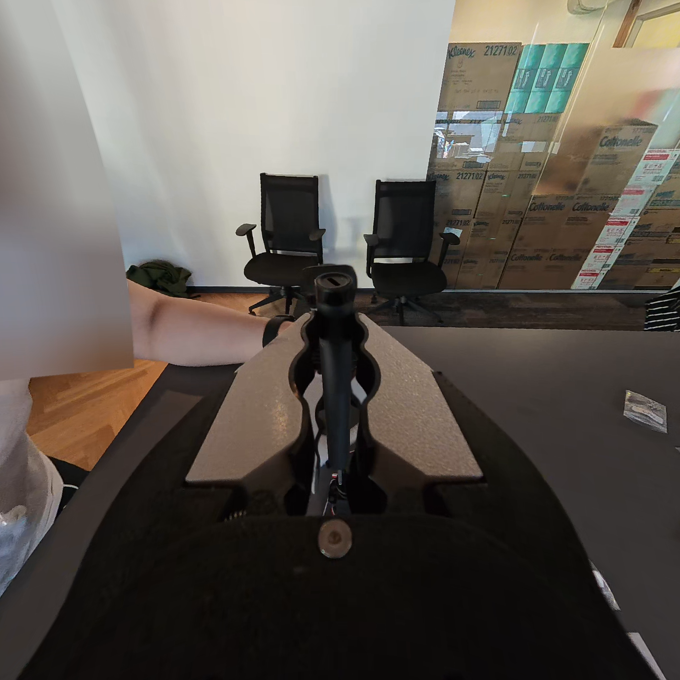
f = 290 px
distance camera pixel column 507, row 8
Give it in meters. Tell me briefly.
The camera sees pixel column 507, row 8 at a depth of 3.992 m.
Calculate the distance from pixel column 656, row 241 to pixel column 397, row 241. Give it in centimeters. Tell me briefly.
The distance of pixel column 656, row 241 from pixel column 397, row 241 is about 230.4 cm.
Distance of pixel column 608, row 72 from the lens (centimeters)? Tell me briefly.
Relative to the camera, pixel column 608, row 72 sits at a depth of 182.6 cm.
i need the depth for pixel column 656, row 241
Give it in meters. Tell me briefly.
Pixel column 656, row 241 sits 2.472 m from the camera.
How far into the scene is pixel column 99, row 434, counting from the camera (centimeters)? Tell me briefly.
The range from the camera to pixel column 99, row 434 is 147.6 cm.
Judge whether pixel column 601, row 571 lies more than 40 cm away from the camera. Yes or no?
No
